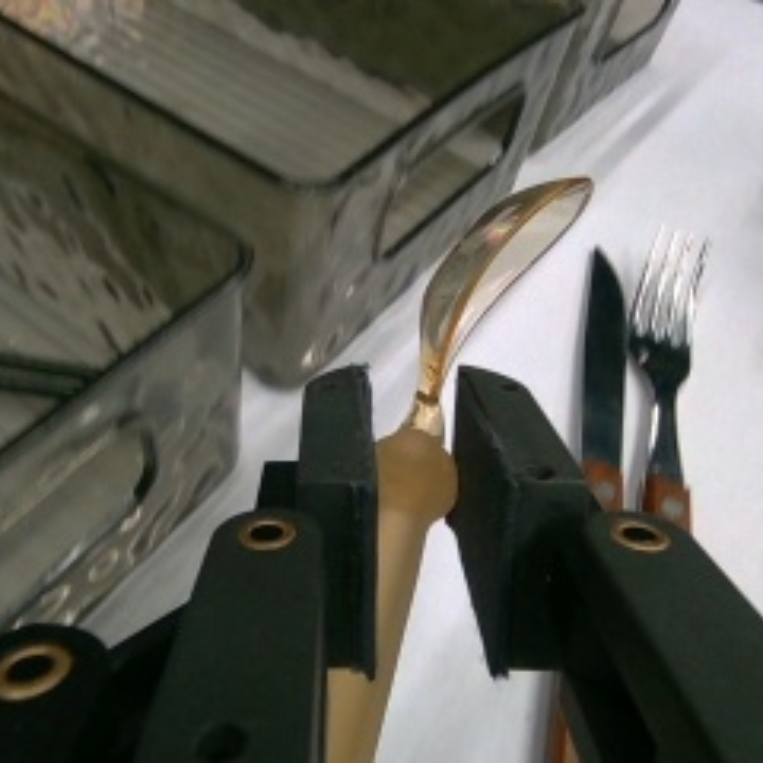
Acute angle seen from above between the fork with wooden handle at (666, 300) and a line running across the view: 69 degrees
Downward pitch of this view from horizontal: 51 degrees
